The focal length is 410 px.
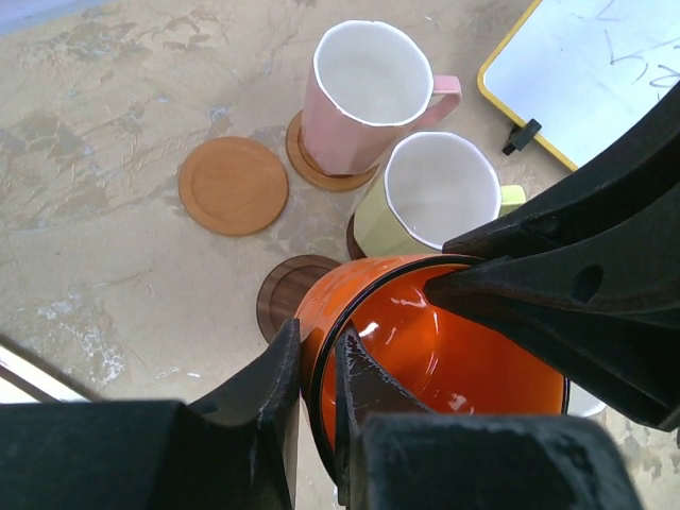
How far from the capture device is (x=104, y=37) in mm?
361

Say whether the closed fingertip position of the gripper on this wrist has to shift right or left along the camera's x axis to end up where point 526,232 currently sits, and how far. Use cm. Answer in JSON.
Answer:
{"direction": "right", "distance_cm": 5.9}

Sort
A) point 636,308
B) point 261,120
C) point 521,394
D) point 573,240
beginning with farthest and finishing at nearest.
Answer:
point 261,120 > point 521,394 > point 573,240 > point 636,308

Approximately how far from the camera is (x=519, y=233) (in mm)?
119

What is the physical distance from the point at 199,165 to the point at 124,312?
133 mm

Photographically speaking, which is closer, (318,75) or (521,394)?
(521,394)

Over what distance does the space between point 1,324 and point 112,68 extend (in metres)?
0.23

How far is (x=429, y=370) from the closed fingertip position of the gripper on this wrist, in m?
0.06

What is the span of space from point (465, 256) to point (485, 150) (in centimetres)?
33.1

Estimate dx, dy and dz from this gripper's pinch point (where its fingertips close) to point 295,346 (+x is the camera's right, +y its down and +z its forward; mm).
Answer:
(-5, -1, -35)

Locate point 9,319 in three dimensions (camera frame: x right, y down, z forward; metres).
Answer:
(-0.242, 0.044, 0.294)

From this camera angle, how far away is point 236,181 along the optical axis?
0.35 metres

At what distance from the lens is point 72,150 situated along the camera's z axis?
1.090ft

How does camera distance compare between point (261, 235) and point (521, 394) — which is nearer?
point (521, 394)

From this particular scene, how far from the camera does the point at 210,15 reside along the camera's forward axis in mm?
391

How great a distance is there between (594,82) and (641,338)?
1.267 ft

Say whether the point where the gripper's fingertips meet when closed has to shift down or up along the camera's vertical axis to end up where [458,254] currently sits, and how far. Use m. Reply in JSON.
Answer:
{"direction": "up", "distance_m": 0.026}

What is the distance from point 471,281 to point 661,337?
0.162 feet

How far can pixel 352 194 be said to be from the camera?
38.1cm

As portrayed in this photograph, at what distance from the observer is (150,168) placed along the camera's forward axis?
34.3cm

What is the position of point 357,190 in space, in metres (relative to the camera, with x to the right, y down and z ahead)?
(0.011, -0.063, 0.383)

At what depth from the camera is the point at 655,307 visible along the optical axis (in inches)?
2.54

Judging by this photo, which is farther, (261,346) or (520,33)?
(520,33)

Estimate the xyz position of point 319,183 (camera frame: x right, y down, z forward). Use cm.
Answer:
(-2.3, -6.7, 36.9)

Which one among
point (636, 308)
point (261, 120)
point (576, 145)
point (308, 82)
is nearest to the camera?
point (636, 308)

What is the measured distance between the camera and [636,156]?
8.5 centimetres

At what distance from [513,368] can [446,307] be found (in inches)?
1.44
